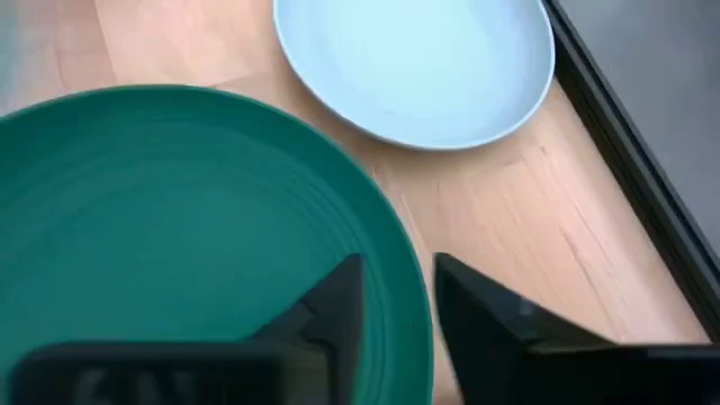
(1) Moving forward 4 cm along where it's aimed, does the hand stay short of the large dark green plate at (x=186, y=206)? Return JSON.
Solution: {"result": true}
(2) How far left or right should I steer the arm to line up with the large dark green plate at (x=186, y=206) in cm? Return JSON. Positive means right.
Solution: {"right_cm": -10.9}
